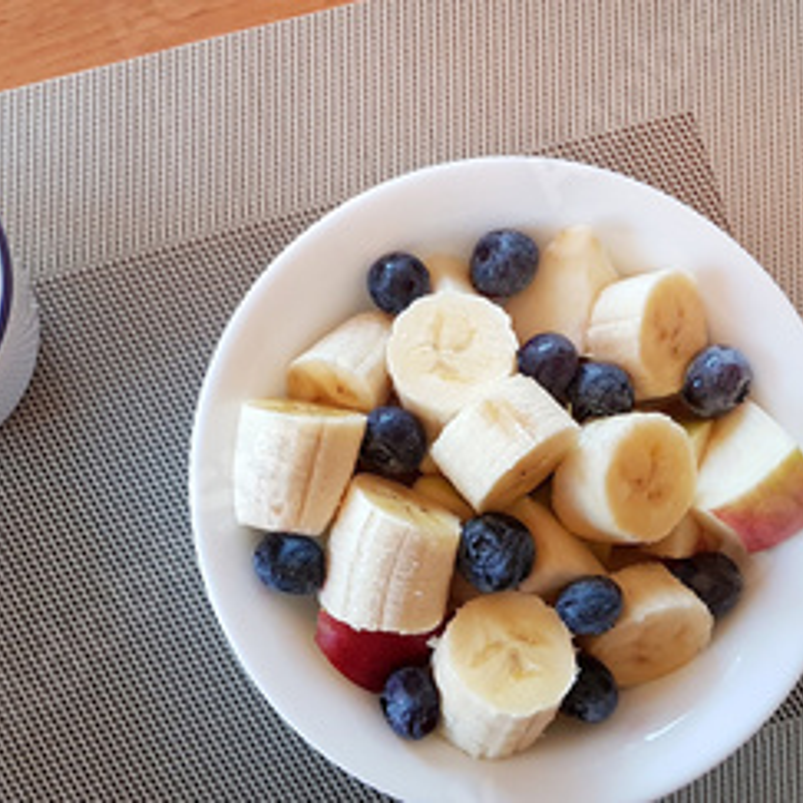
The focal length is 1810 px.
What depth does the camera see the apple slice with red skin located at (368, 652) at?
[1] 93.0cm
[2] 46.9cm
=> [2]
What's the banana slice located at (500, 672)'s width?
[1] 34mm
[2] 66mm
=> [1]
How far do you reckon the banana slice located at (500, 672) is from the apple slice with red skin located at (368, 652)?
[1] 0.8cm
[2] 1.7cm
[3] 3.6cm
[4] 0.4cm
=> [3]
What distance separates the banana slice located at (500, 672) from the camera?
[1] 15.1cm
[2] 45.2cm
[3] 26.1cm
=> [2]
